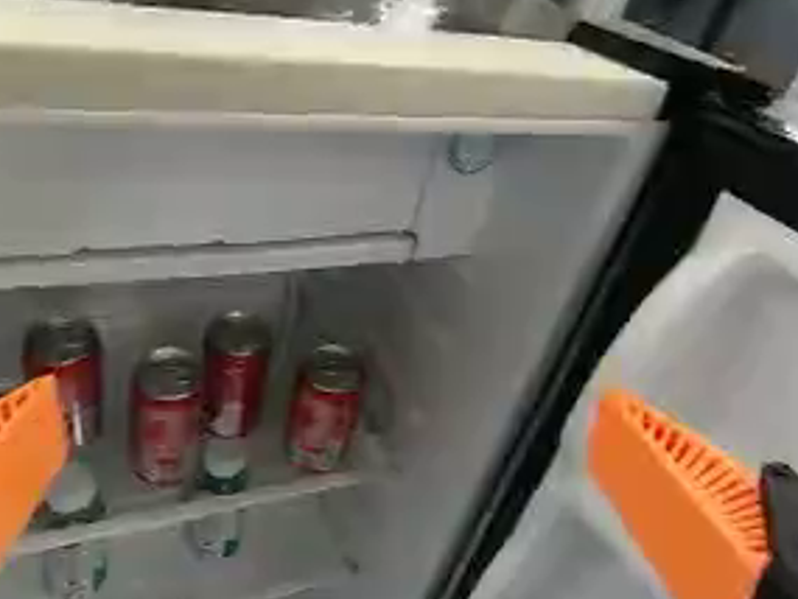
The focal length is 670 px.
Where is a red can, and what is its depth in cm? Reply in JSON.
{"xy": [163, 418], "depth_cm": 49.3}
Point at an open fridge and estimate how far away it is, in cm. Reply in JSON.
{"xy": [88, 172], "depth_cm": 32.6}
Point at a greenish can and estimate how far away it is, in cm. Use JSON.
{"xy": [77, 575], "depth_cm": 60.4}
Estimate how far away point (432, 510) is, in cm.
54.5
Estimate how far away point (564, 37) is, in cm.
35.3
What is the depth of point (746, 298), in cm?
29.5
